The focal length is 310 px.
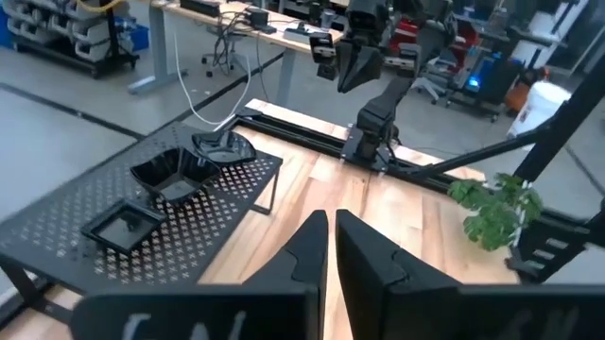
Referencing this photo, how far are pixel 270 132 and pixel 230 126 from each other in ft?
0.363

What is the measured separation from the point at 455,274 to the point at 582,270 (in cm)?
205.6

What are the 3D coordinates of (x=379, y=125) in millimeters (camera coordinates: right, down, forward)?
(176, -113, 723)

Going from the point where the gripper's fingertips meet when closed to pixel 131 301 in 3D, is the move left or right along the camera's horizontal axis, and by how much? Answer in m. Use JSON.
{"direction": "left", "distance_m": 0.030}

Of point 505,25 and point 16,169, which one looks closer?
point 16,169

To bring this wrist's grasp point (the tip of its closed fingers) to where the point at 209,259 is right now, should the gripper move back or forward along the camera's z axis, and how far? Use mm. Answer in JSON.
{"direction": "forward", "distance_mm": 239}

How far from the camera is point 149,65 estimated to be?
303.0 cm

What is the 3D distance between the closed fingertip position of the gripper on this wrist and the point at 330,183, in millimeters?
627

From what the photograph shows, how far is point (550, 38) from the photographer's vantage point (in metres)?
3.410

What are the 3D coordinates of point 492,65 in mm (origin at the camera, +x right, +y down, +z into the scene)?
(2254, -1291, 3650)

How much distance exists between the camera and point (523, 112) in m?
3.241

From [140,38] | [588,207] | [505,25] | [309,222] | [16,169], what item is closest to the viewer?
[309,222]

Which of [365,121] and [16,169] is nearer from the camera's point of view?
[365,121]

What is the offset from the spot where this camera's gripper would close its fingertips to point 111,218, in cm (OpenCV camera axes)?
(-23.3, 3.4, 23.9)

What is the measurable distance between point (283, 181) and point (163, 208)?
1.104 feet

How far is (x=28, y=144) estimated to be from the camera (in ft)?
6.039

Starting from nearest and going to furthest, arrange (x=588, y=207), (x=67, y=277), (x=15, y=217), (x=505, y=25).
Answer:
(x=67, y=277) < (x=15, y=217) < (x=588, y=207) < (x=505, y=25)

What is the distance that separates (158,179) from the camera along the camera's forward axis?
42.0 centimetres

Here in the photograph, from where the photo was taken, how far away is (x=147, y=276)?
0.315 m

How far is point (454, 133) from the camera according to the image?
3.219m

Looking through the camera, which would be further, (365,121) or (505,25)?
(505,25)

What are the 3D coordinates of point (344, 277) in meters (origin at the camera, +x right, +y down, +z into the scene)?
(0.012, 0.031, 0.090)

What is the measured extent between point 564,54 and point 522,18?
731 millimetres

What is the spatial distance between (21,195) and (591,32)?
5.360 metres

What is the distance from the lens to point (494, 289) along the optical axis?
0.035 m

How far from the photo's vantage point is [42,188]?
1607mm
